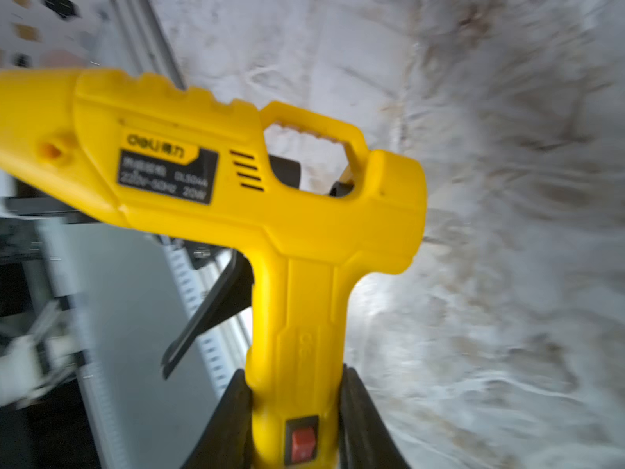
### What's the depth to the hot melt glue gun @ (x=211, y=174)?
~2.3 inches.

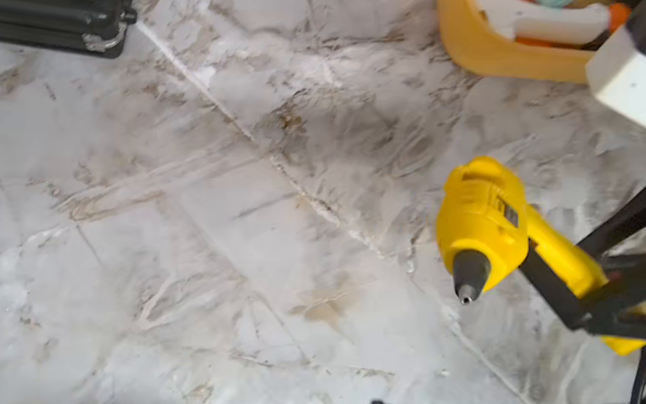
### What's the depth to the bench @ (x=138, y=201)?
~13.9 inches.

